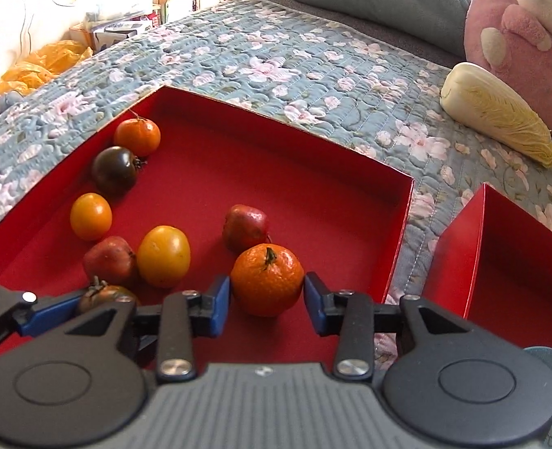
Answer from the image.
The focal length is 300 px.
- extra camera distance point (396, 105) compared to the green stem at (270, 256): 19.4 centimetres
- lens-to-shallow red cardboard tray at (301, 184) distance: 23.4 centimetres
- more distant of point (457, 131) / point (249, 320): Point (457, 131)
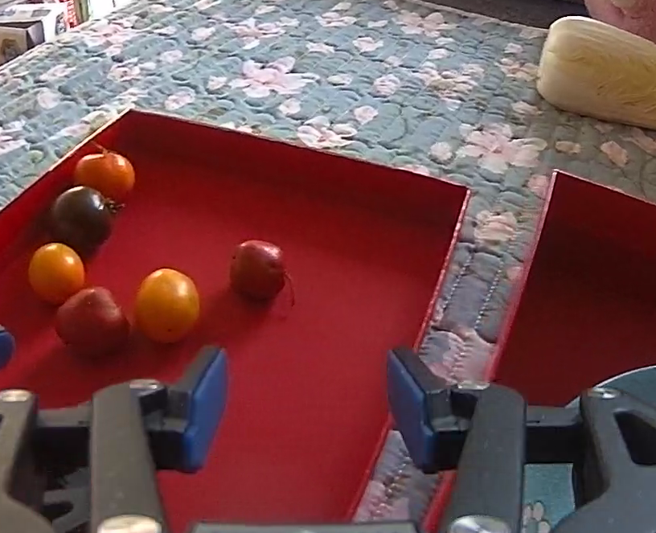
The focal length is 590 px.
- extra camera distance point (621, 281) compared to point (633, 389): 6.6 centimetres
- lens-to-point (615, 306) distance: 30.4 centimetres
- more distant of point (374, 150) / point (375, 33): Point (375, 33)
